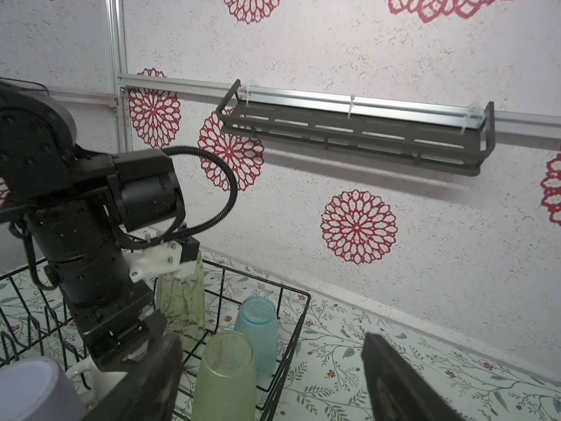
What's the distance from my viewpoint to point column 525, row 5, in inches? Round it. 15
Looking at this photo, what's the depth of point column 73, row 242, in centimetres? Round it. 21
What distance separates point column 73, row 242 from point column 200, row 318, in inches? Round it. 10
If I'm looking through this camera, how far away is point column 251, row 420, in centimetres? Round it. 29
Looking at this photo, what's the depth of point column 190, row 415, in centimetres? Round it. 34
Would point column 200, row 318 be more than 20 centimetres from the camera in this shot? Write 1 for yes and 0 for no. 1
